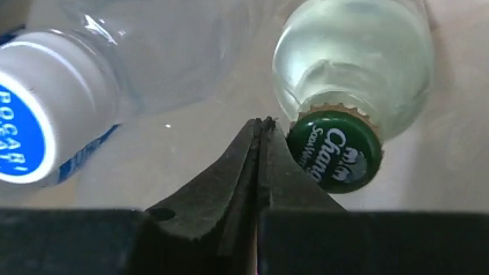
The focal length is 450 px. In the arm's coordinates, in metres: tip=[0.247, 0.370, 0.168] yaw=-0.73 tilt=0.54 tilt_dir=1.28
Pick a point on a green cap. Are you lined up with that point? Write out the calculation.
Green cap: at (337, 149)
Spot straight below the gripper: (331, 12)
Offset right in the image: about 0.027 m
Offset up in the image: about 0.009 m, after correcting for the viewing angle (in raw pixels, the point is below the landing spot)
Image right, in the arm's axes = (cos(yaw), sin(yaw)) = (cos(-0.73), sin(-0.73)) = (0.745, -0.667)
Image up, in the arm's axes = (-sin(yaw), cos(yaw)) = (0.667, 0.745)
Move = offset right * image right + offset up * image up = 0.027 * (0.745, -0.667) + 0.009 * (0.667, 0.745) = (0.026, -0.011) m
Target = tip + move = (0.247, 0.370) + (0.026, -0.011) = (0.273, 0.359) m
Length of the move = sqrt(0.026^2 + (-0.011)^2) = 0.028 m
Lined up (within 0.02 m)? 0.028 >= 0.02, so no
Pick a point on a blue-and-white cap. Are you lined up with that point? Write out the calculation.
Blue-and-white cap: at (20, 109)
Spot straight below the gripper: (331, 12)
Offset right in the image: about -0.035 m
Offset up in the image: about 0.032 m, after correcting for the viewing angle (in raw pixels, the point is below the landing spot)
Image right, in the arm's axes = (cos(yaw), sin(yaw)) = (cos(-0.73), sin(-0.73)) = (0.745, -0.667)
Image up, in the arm's axes = (-sin(yaw), cos(yaw)) = (0.667, 0.745)
Move = offset right * image right + offset up * image up = -0.035 * (0.745, -0.667) + 0.032 * (0.667, 0.745) = (-0.005, 0.047) m
Target = tip + move = (0.247, 0.370) + (-0.005, 0.047) = (0.242, 0.417) m
Length of the move = sqrt((-0.005)^2 + 0.047^2) = 0.047 m
Lined up (within 0.02 m)? 0.047 >= 0.02, so no
